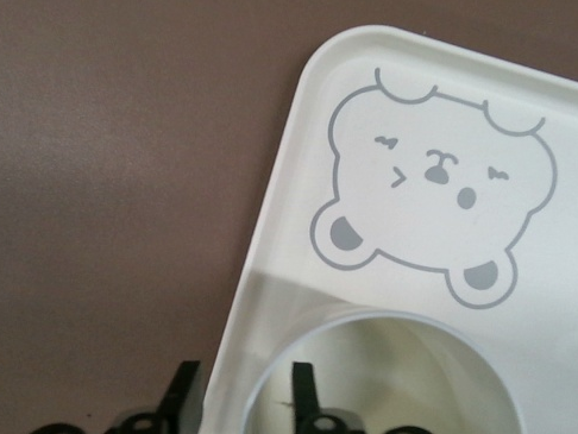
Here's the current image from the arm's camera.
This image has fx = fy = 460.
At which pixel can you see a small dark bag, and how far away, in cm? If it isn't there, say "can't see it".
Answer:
can't see it
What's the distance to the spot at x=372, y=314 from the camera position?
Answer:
17.6 centimeters
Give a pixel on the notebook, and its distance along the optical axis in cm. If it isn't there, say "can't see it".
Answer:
can't see it
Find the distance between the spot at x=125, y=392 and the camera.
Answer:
20.1 centimeters
